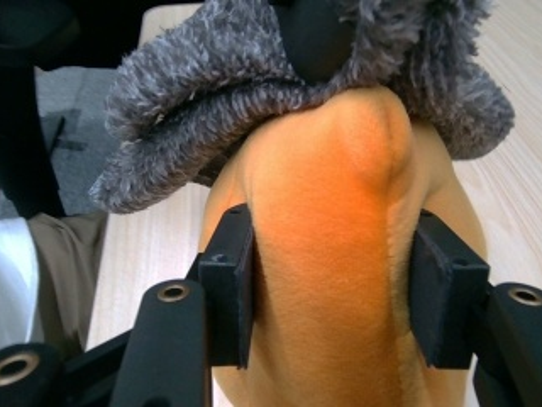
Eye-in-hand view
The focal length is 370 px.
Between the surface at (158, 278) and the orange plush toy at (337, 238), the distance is 170mm.
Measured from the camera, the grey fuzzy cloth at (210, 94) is 103mm away.
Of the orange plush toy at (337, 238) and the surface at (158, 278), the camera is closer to the orange plush toy at (337, 238).
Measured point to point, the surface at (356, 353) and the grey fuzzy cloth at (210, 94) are 76mm apart.
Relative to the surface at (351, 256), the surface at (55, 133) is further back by 1231mm.
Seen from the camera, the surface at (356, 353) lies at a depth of 78mm.
